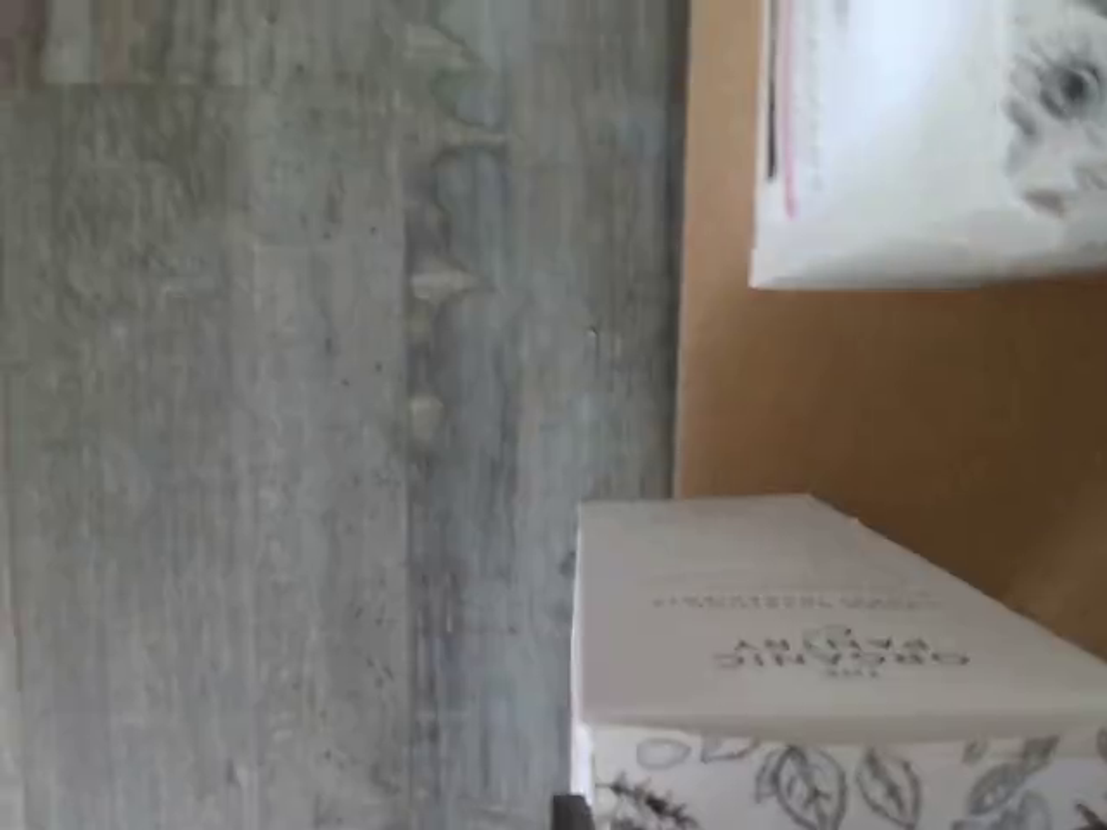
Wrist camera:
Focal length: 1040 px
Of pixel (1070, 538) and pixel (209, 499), pixel (209, 499) is lower.
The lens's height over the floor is 15.0 inches.
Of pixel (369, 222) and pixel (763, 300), pixel (369, 222) is lower.
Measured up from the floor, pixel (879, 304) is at 2.9 inches.
